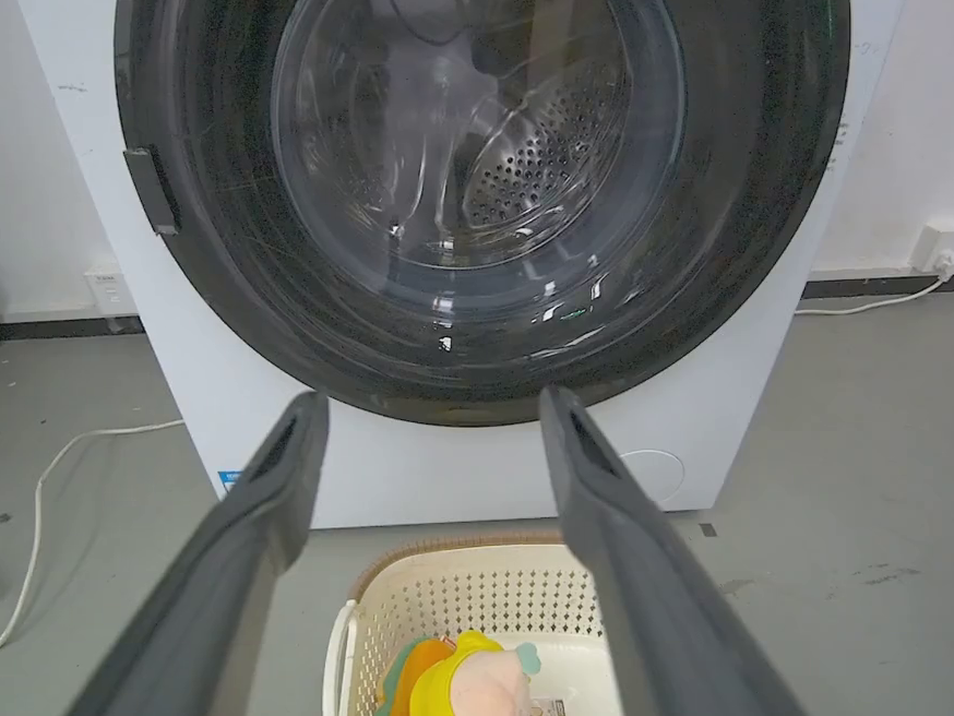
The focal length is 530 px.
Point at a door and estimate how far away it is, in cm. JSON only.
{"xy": [736, 247], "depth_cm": 39.9}
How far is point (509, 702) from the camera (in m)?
0.398
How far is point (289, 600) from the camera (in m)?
0.625
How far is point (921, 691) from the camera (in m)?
0.508
